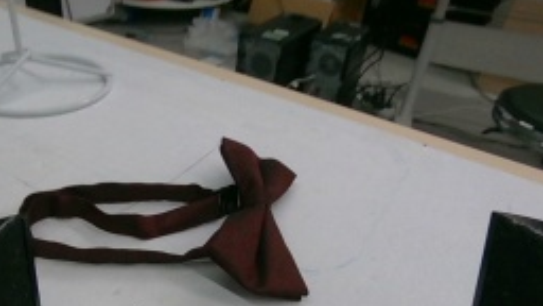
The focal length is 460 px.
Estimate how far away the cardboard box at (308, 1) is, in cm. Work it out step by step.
Physical size ≈ 62.4 cm
Opposite edges: (253, 3), (367, 0)
Size in pixels = √((367 − 253)² + (3 − 0)²) = 114 px
Distance = focal length × physical size ÷ size in pixels = 460 × 62.4 ÷ 114 = 251.8 cm
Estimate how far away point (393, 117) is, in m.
1.883
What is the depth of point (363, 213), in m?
0.300
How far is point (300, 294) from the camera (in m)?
0.232
